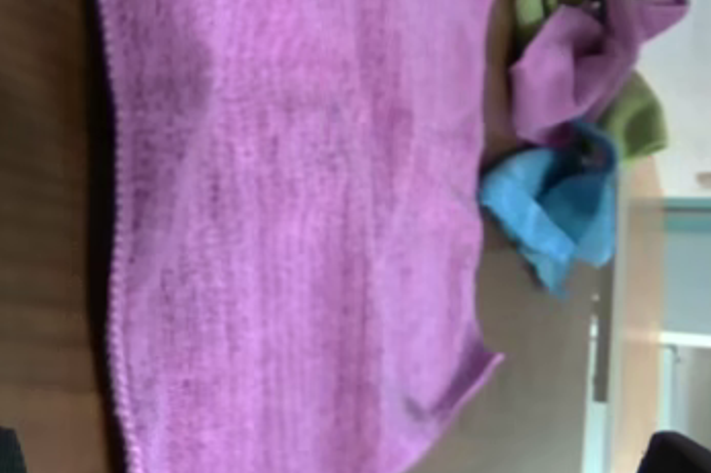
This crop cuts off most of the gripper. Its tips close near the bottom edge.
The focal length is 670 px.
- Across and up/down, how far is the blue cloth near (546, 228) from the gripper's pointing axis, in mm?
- Go 147 millimeters to the right and 122 millimeters down.
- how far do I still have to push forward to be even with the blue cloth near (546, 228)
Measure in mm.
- Close to 327 millimeters.
